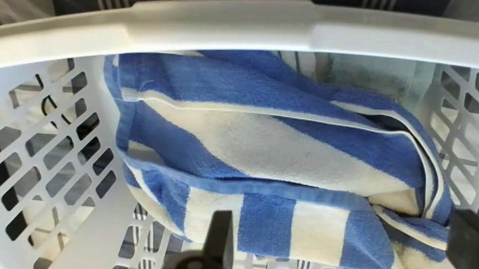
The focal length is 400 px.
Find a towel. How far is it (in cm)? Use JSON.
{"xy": [254, 141], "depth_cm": 43.8}
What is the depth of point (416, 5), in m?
0.47
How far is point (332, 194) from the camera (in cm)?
46.2
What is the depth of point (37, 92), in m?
0.50
